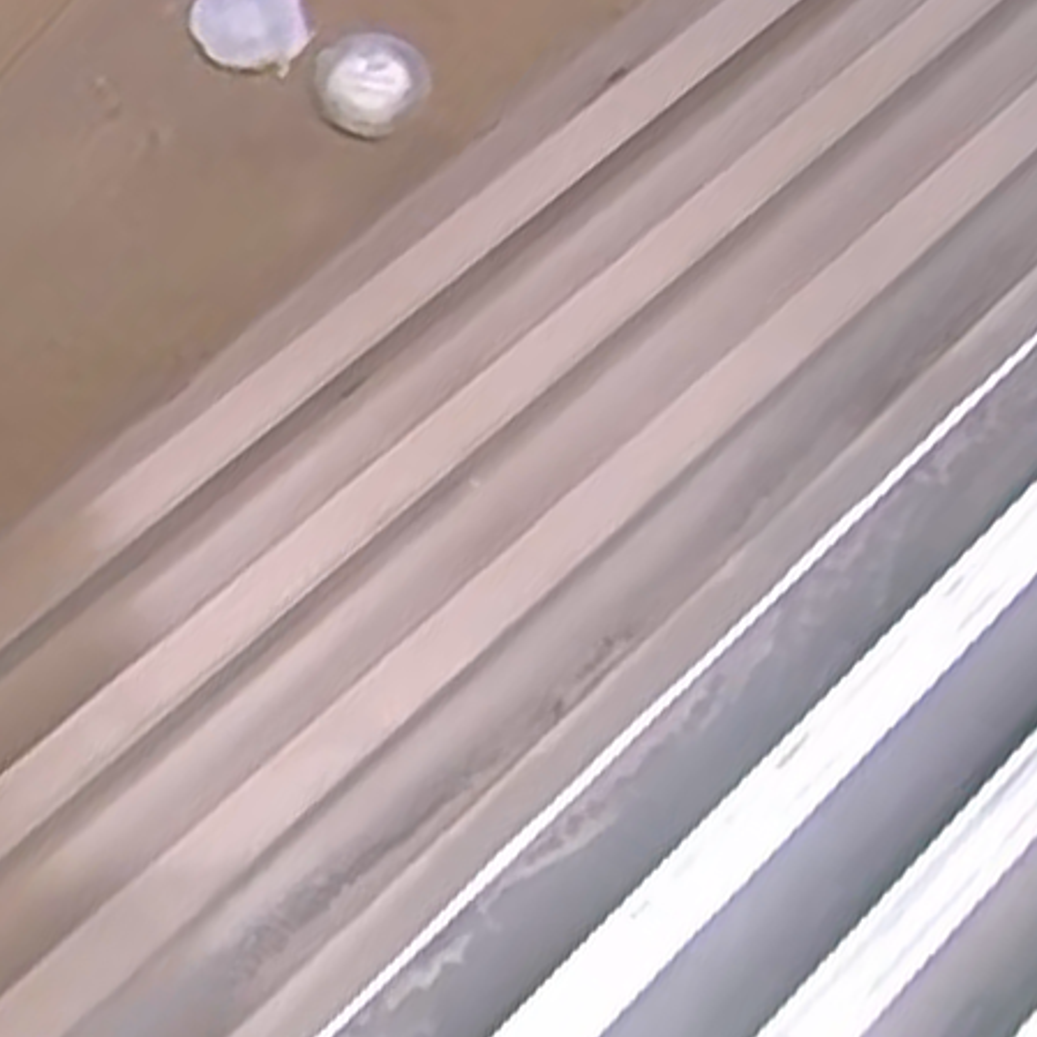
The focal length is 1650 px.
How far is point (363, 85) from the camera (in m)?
1.569
